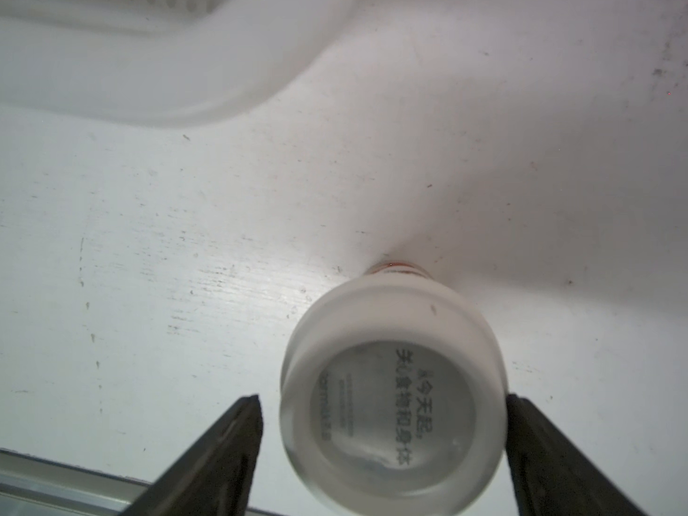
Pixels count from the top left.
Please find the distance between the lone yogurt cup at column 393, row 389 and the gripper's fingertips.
I estimate 15 millimeters.

